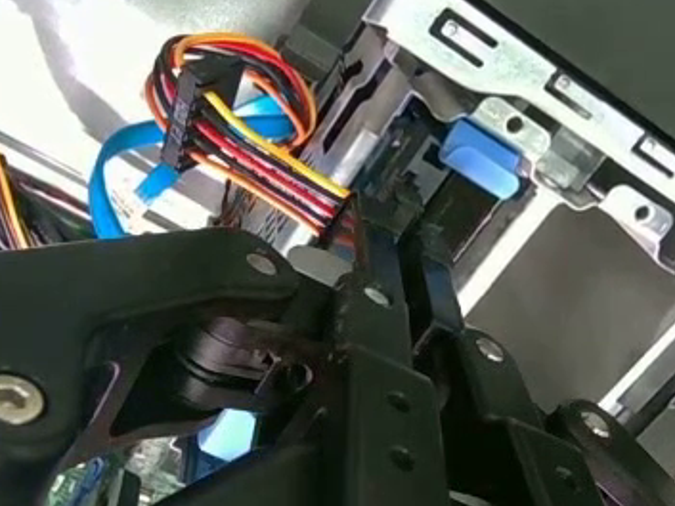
1. Please determine whether the surface at (x=152, y=222) is closer to the camera than the surface at (x=230, y=170).
no
2. From where this photo was taken, how far away is the surface at (x=0, y=258)? Reply in plain English.
Close to 87 mm.
3. What distance separates the surface at (x=16, y=380) from the surface at (x=62, y=98)? Reply in plain English.
Close to 254 mm.
4. Determine whether the surface at (x=16, y=380) or the surface at (x=624, y=285) is closer to the camera. Reply in plain English.
That would be the surface at (x=16, y=380).
5. Is the surface at (x=505, y=377) or is the surface at (x=62, y=98) the farther one from the camera? Reply in plain English.
The farther one is the surface at (x=62, y=98).
6. dist the surface at (x=624, y=285) to the surface at (x=152, y=222)? Reply in plain English.
approx 180 mm
